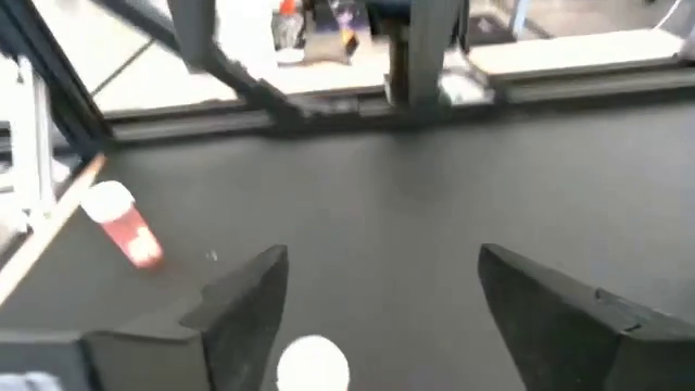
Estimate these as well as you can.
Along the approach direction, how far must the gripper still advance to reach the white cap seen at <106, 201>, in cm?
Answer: I'd say 12.0 centimeters.
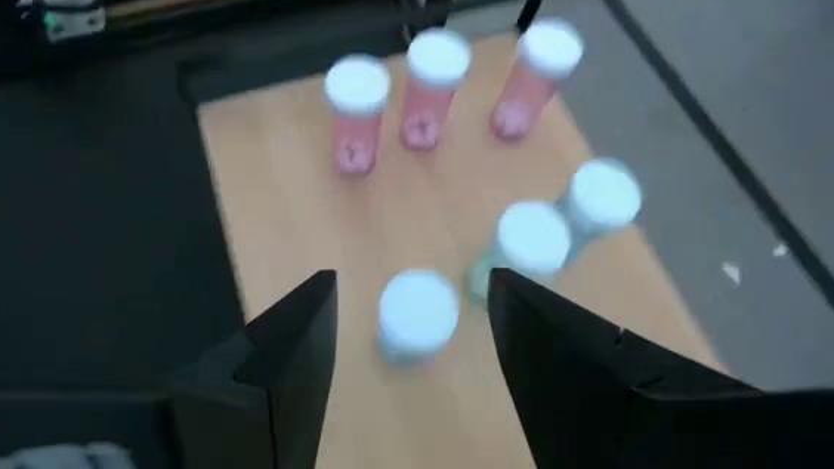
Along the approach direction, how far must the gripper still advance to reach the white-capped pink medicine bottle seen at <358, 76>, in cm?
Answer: I'd say 11.6 centimeters.
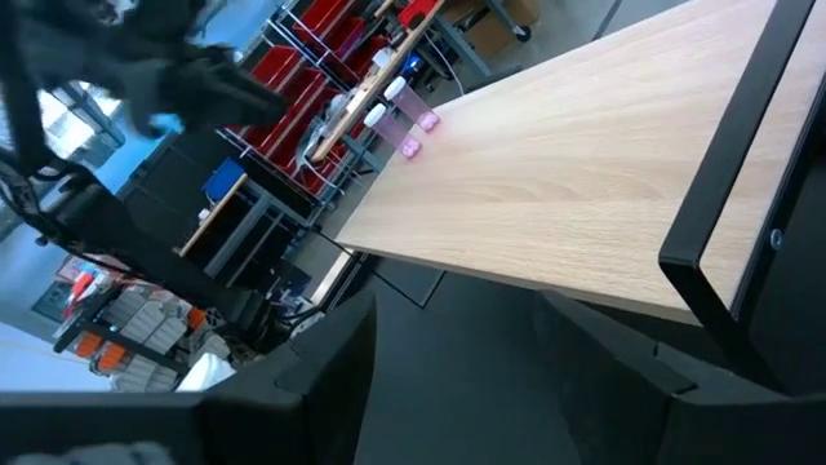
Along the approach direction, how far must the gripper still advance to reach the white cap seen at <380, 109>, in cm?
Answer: I'd say 35.7 centimeters.
